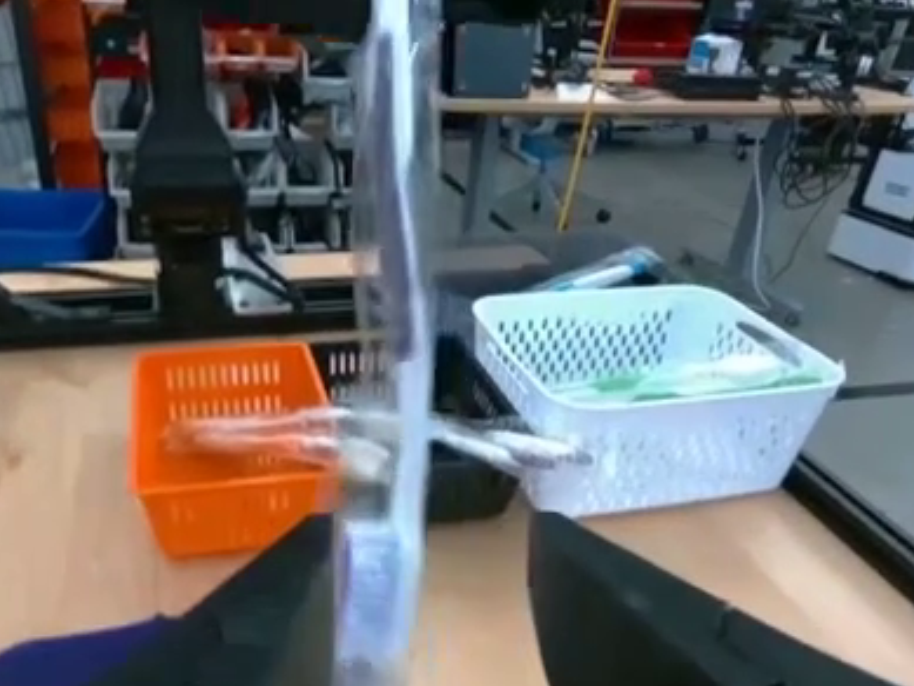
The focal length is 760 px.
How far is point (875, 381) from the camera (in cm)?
242.8
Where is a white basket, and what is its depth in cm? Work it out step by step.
Pixel: (694, 447)
Edges: (516, 407), (841, 382)
Size in pixels = sqrt((841 - 516)^2 + (407 - 382)^2) = 326 px
Real size ≈ 18.9 cm
Depth = focal length * real size / size in pixels = 760 * 18.9 / 326 = 44.1 cm
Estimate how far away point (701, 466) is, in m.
0.447
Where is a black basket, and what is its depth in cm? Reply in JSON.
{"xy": [471, 489], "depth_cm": 42.4}
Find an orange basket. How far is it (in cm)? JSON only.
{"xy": [224, 501], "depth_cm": 38.6}
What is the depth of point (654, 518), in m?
0.457
